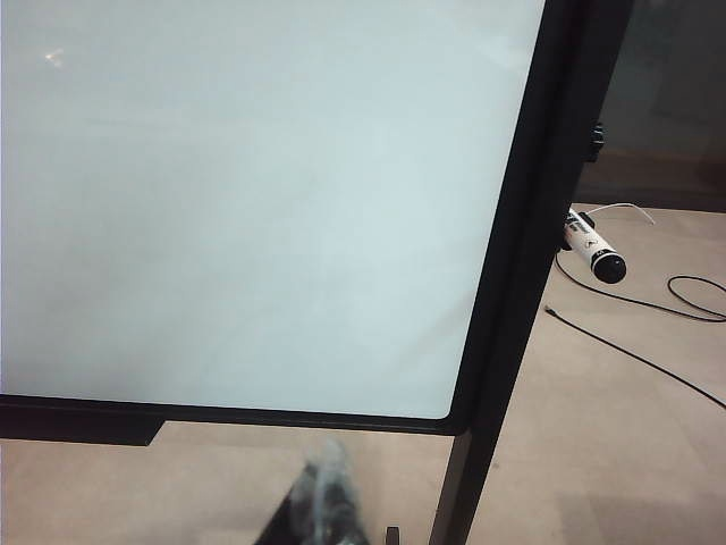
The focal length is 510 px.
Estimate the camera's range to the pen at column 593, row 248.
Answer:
26.8cm
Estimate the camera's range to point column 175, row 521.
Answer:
103.6cm
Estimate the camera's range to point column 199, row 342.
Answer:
34.7cm
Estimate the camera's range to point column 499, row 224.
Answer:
30.1cm
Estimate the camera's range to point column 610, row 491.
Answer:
114.5cm
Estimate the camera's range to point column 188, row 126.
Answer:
27.4cm
